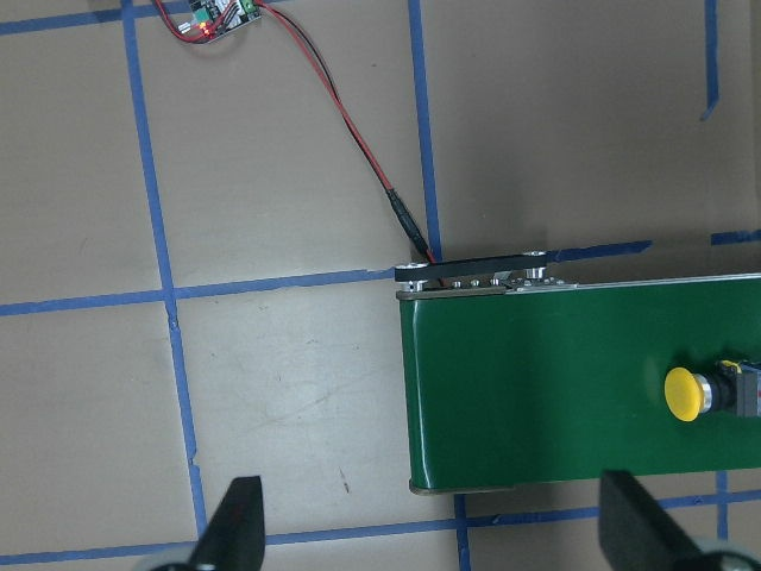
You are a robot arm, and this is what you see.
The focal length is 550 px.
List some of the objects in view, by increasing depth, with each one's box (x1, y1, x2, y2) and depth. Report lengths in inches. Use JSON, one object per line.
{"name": "yellow push button", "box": [665, 368, 712, 422], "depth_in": 15.8}
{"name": "green metal box", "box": [398, 275, 761, 492], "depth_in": 16.7}

